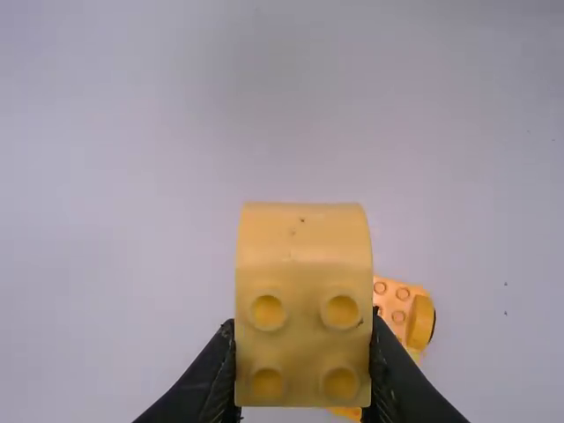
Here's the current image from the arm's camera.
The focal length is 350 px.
distance camera the surface at (x=6, y=107)
Answer:
About 35.0 centimeters from the camera.
Tell me the distance between the surface at (x=404, y=229) and the surface at (x=220, y=104).
Answer:
About 19.9 centimeters, straight-line.
Would you say the surface at (x=404, y=229) lies more than 53 centimeters from where the camera is? Return a boolean.
Answer:
False
What distance is the surface at (x=340, y=78) from the camera at?
Answer:
The depth is 31.4 centimeters.
